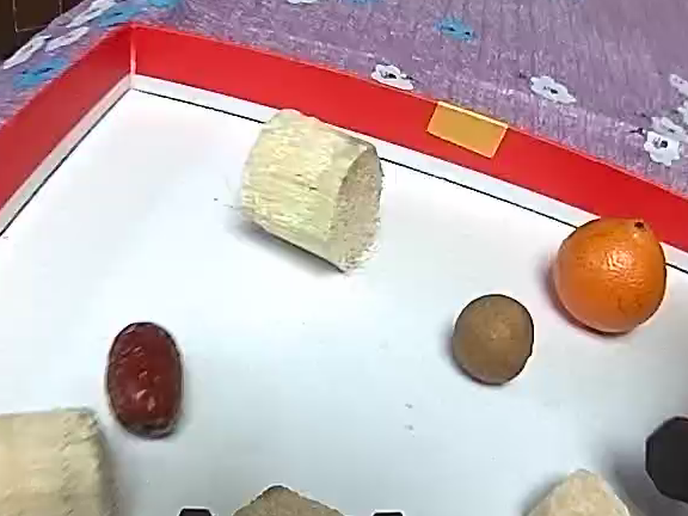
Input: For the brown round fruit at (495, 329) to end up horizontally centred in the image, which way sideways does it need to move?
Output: Left
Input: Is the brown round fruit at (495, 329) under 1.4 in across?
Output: Yep
